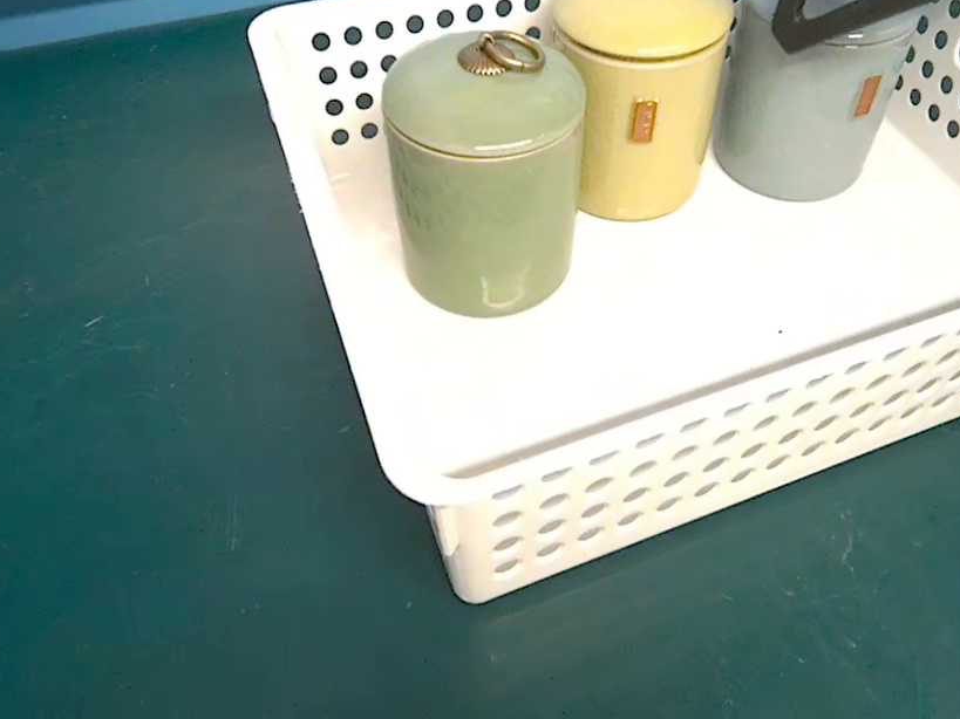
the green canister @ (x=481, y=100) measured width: 0.072 meters.
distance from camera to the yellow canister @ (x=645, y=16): 0.322 meters.
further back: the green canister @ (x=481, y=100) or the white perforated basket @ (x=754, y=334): The white perforated basket.
